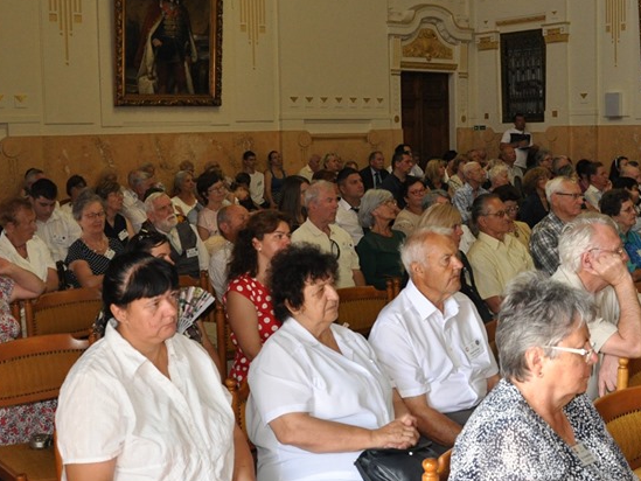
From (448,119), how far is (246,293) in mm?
12535

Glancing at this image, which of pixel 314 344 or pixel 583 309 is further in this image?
pixel 314 344

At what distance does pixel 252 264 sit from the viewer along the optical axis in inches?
183

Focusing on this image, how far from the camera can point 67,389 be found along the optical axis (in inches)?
112

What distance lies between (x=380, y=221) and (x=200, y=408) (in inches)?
151

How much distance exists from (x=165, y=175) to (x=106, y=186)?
4.25 metres

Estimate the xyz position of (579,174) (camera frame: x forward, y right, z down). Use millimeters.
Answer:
(10352, 2960, -754)

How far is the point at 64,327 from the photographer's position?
17.0ft

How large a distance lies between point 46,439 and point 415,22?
41.0 ft

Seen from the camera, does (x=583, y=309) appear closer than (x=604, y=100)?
Yes

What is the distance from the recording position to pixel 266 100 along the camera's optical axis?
13693mm

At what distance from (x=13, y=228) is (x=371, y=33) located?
9.57 m

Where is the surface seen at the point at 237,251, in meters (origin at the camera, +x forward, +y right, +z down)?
(4.67, -0.41, 0.06)

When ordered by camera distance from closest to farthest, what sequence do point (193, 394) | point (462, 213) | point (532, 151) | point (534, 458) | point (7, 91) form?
point (534, 458), point (193, 394), point (462, 213), point (7, 91), point (532, 151)

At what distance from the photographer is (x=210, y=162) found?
43.2 ft

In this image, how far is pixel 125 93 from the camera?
40.5 ft

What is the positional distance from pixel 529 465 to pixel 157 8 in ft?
36.6

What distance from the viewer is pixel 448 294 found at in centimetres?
387

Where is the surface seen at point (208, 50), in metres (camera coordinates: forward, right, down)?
(12.89, -1.54, -2.62)

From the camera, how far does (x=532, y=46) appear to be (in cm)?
1514

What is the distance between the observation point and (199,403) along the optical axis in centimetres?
301

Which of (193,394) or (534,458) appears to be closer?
(534,458)

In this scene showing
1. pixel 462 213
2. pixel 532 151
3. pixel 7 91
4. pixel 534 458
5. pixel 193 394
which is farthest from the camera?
pixel 532 151
